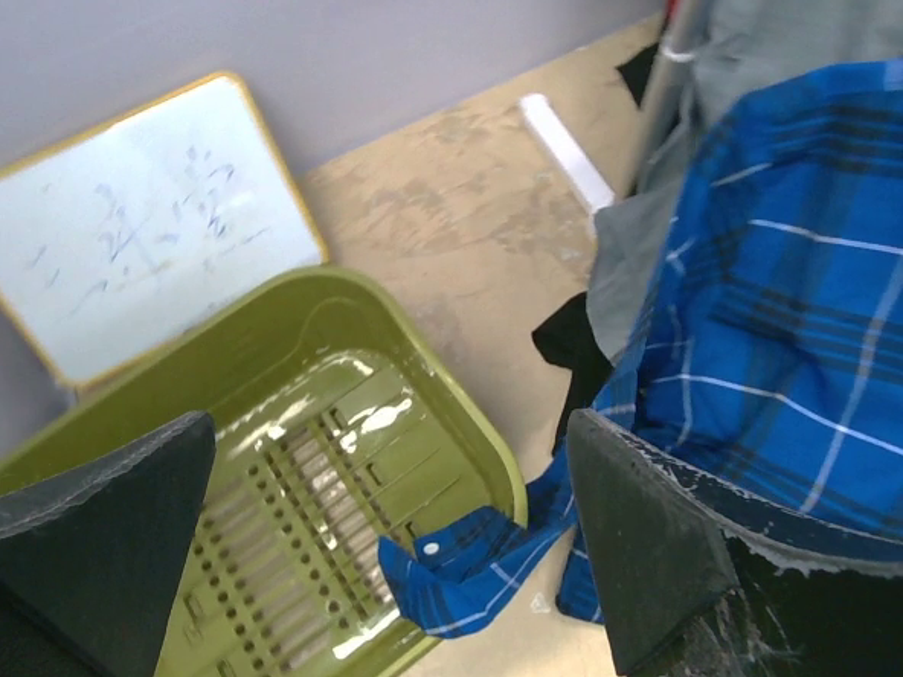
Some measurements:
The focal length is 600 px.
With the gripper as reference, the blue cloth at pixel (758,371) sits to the right.
